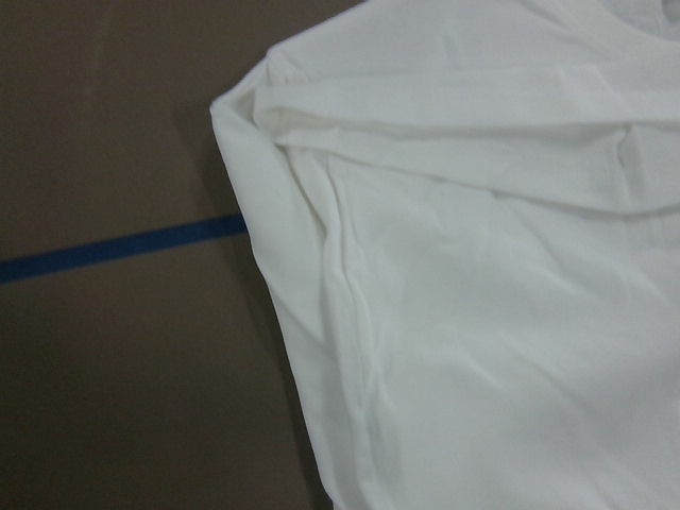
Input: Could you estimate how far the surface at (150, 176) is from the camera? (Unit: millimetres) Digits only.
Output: 224
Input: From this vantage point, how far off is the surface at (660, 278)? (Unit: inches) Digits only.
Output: 9.3
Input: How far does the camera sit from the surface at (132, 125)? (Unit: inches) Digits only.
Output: 9.0
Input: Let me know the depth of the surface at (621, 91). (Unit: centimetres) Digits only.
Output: 25.5
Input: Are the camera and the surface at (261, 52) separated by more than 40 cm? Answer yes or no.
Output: no
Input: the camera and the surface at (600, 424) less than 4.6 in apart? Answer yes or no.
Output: no
